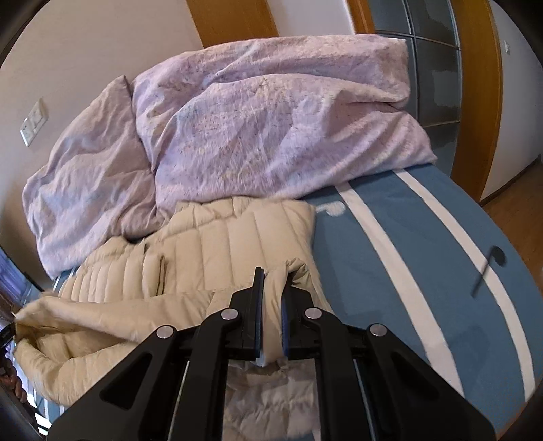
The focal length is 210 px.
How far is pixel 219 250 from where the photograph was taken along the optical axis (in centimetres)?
27.2

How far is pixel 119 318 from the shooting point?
13.3 centimetres

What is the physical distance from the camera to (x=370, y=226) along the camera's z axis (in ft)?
0.915

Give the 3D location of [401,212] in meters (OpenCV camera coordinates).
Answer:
(0.202, -0.012, 0.280)

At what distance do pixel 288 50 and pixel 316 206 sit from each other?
276mm

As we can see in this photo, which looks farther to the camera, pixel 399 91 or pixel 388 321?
pixel 399 91

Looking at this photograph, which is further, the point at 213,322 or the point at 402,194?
the point at 402,194

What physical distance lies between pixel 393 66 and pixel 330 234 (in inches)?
14.50

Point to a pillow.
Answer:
(88, 190)

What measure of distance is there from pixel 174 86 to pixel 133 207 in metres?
0.261

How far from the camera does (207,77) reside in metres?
0.278

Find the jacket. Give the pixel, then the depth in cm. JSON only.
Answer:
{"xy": [217, 244], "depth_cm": 28.3}

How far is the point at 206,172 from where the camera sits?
34.1 centimetres

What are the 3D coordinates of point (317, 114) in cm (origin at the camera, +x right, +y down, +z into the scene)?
(6.8, -15.4, 27.2)

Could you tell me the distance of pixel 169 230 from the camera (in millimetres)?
346

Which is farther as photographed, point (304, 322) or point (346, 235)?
point (346, 235)

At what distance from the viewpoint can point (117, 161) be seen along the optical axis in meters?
0.338

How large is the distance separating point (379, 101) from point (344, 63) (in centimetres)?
9.3

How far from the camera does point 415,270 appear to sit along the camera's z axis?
0.209 meters
